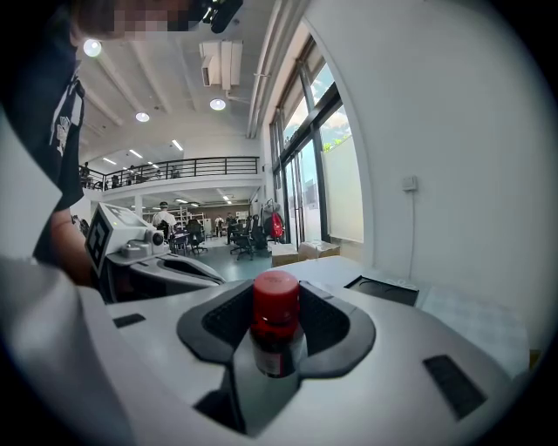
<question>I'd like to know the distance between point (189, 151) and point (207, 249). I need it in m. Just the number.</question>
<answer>3.93</answer>
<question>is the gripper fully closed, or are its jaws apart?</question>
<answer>its jaws are apart</answer>
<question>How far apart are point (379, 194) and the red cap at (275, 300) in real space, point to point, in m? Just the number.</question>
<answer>1.02</answer>
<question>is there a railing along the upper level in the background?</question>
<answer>yes, there is</answer>
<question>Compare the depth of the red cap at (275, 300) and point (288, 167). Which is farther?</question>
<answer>point (288, 167)</answer>
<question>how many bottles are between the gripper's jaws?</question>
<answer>just one</answer>
